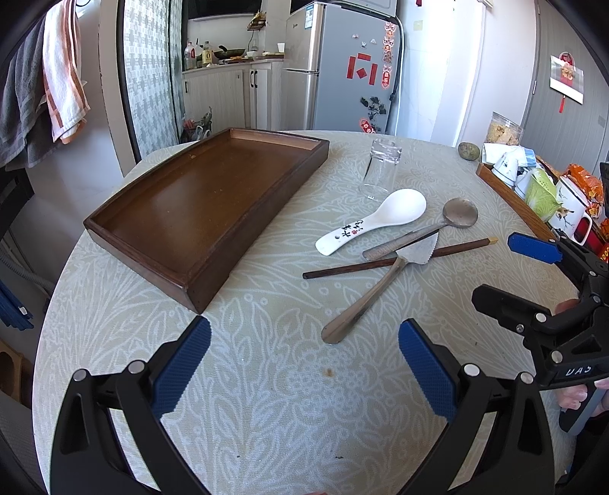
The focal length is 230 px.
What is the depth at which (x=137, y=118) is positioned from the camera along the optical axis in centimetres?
67.1

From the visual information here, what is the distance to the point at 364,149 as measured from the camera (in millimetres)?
374

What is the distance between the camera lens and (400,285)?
0.172 metres

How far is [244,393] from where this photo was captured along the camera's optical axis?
112 mm

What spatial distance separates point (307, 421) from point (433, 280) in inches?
5.84

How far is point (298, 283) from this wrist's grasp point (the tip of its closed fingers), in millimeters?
41

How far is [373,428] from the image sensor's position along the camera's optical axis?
10.0 centimetres

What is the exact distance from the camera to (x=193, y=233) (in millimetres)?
187

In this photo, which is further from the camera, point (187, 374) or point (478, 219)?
point (478, 219)

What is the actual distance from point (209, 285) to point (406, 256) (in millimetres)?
161

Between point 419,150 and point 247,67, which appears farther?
point 247,67

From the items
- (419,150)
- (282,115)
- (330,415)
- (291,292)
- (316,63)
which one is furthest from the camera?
(282,115)

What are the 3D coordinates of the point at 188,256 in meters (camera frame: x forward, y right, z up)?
(0.170, -0.090, -0.003)

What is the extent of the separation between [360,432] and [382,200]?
234 millimetres

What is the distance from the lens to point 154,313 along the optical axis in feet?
0.463

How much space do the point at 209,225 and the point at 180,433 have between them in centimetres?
16.6

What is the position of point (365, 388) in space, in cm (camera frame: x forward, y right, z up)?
(11.8, 3.7, -8.0)

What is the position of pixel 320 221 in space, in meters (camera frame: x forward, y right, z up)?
(0.222, 0.017, 0.029)

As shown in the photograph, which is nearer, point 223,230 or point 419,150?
point 223,230

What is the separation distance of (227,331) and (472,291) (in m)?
0.205

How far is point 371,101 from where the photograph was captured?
81.9cm

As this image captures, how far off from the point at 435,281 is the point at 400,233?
62 mm

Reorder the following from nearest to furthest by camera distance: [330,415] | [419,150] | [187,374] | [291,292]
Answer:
[187,374] → [330,415] → [291,292] → [419,150]

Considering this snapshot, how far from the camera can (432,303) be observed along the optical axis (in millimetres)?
161

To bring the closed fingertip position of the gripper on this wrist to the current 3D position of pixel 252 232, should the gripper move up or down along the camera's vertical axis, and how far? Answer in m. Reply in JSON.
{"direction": "up", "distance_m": 0.051}

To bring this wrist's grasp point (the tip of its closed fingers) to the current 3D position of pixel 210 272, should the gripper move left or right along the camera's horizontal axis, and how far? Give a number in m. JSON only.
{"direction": "left", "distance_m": 0.061}

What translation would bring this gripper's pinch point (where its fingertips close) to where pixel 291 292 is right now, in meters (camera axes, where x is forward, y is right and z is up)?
(0.034, -0.007, 0.006)
